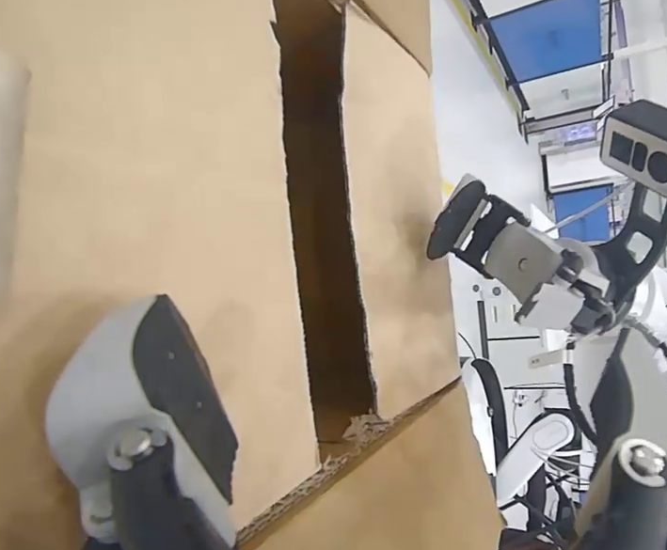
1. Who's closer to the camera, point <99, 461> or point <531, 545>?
Point <99, 461>.
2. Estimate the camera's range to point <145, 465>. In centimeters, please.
Around 7.6 centimetres.
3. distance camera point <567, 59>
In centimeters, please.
Around 397.6 centimetres.
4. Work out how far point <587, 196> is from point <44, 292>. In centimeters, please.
Around 631.0 centimetres.
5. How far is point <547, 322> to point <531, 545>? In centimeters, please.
Around 283.7 centimetres.
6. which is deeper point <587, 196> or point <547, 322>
Point <587, 196>.
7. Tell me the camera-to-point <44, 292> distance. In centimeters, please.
Around 10.3 centimetres.
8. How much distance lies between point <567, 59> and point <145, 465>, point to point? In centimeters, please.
Around 489.8 centimetres.
